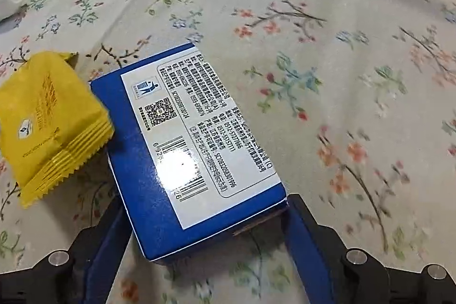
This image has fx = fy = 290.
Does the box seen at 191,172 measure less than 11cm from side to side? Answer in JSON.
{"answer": true}

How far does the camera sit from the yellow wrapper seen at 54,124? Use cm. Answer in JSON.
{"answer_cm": 12.2}

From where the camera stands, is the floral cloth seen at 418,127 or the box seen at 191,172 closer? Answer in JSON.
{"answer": "box"}

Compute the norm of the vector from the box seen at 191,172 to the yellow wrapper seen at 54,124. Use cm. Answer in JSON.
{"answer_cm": 6.9}

